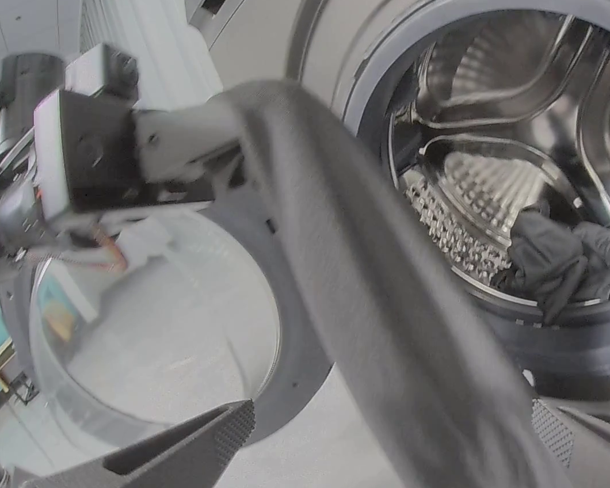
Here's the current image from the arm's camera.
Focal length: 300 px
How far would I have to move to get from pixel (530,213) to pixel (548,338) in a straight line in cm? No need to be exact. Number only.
14
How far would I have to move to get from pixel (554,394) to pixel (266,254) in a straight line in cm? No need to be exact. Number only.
34
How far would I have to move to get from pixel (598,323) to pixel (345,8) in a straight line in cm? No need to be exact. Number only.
36
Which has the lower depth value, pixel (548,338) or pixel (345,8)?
pixel (345,8)
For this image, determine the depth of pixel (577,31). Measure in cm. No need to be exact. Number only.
23
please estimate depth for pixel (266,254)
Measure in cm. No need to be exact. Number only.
32
